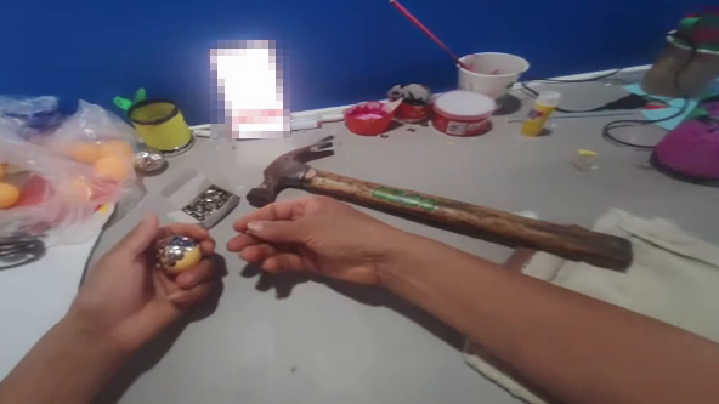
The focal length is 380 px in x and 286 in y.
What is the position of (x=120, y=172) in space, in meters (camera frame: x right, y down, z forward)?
(-0.278, -0.040, 0.405)

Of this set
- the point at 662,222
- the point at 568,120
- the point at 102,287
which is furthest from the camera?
the point at 568,120

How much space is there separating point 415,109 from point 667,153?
0.785 feet

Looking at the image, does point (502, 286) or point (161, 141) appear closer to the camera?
point (502, 286)

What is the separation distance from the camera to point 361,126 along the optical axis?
0.497 m

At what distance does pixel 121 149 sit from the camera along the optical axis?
408mm

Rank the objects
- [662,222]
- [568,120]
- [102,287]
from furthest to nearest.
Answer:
[568,120] > [662,222] > [102,287]

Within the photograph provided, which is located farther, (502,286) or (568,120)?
(568,120)

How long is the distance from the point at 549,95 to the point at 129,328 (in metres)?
0.487

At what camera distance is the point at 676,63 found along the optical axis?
1.664 feet

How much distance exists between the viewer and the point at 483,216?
39.2 centimetres

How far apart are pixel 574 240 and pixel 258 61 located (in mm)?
389

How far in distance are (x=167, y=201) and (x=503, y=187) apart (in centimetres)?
34.7

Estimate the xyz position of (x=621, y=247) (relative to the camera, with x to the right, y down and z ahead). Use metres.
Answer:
(0.194, 0.039, 0.376)

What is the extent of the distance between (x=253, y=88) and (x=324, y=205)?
0.239m

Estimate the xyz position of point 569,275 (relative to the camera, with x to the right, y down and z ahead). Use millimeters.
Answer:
(155, 69, 374)

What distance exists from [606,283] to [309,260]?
0.731ft

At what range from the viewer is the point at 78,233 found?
1.206ft

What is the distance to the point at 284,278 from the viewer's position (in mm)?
366

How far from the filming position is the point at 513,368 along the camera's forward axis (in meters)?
0.306

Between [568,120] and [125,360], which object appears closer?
[125,360]

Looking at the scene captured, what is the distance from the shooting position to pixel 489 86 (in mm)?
490

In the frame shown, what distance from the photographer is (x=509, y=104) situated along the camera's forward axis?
0.562m
